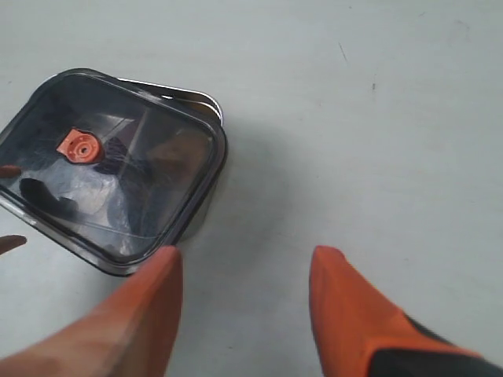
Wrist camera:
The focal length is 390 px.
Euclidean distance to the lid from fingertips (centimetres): 28
